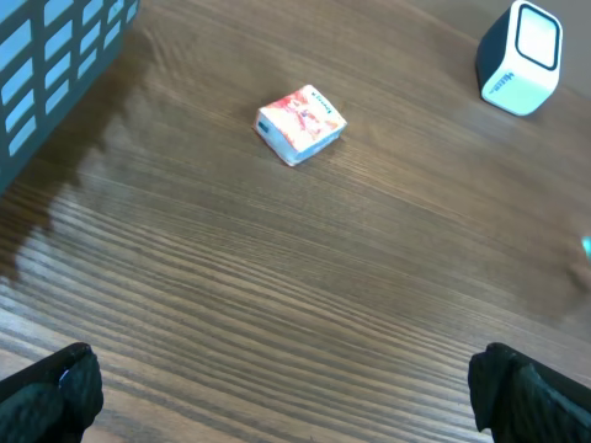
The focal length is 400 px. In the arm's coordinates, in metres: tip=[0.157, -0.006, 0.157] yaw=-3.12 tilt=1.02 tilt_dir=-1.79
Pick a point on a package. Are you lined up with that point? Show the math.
Package: at (299, 123)
Where the gripper would land if lowered straight down: (183, 415)
Error right in the picture: about 0.066 m
Error up in the picture: about 0.233 m
Picture right, in the arm's axes = (cos(yaw), sin(yaw)) = (cos(-3.12), sin(-3.12)) = (-1.000, -0.022)
Picture up, in the arm's axes = (-sin(yaw), cos(yaw)) = (0.022, -1.000)
Move = error right * picture right + error up * picture up = 0.066 * (-1.000, -0.022) + 0.233 * (0.022, -1.000) = (-0.061, -0.234) m
Goal = tip + move = (0.157, -0.006) + (-0.061, -0.234) = (0.096, -0.240) m
Distance to move = sqrt((-0.061)^2 + (-0.234)^2) = 0.242 m
Lined up (within 0.02 m)? 0.242 >= 0.02, so no
